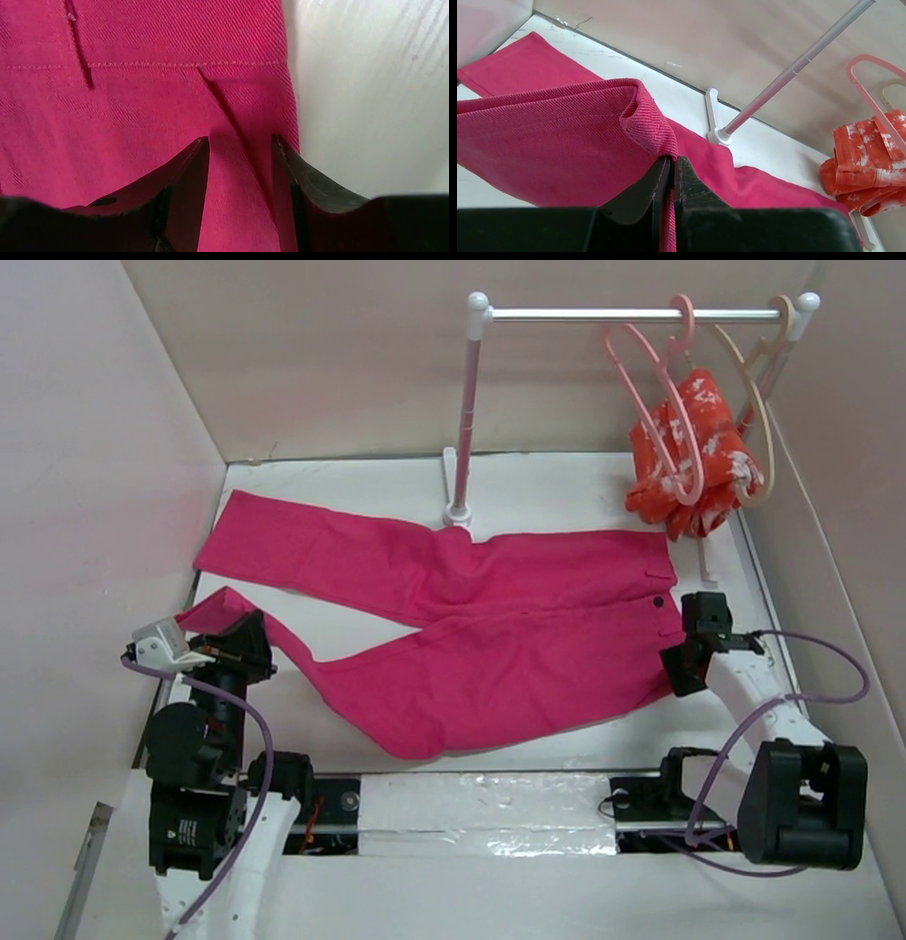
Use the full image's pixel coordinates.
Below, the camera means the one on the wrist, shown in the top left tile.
Tell me the distance between the camera and the cloth located at (239, 145).
Close to 161 millimeters.
